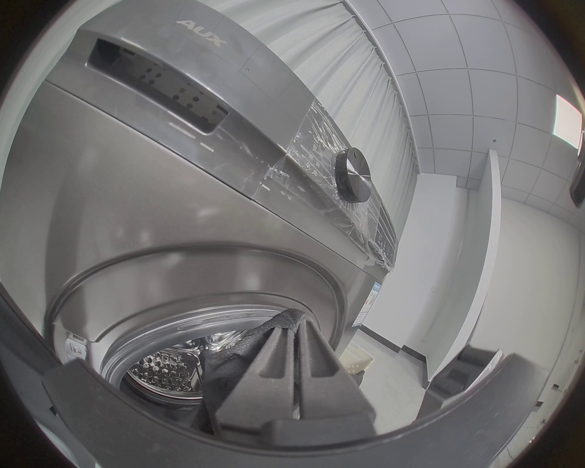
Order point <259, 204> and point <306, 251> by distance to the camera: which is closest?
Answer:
point <259, 204>
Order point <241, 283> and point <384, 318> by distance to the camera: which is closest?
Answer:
point <241, 283>
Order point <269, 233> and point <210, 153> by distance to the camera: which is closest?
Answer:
point <210, 153>
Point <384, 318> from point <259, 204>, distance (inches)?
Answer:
104.6
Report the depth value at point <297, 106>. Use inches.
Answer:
4.7
